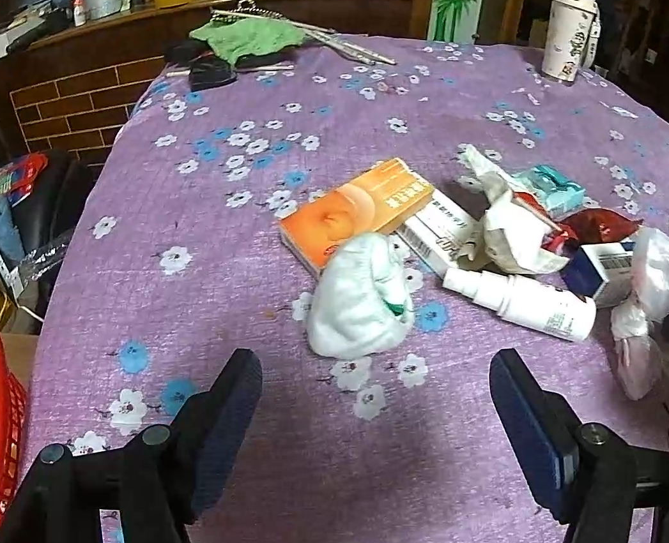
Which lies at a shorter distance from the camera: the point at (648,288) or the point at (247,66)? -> The point at (648,288)
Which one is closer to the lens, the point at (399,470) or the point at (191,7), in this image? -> The point at (399,470)
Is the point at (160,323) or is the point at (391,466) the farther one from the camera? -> The point at (160,323)
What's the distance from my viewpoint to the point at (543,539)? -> 14.1 cm
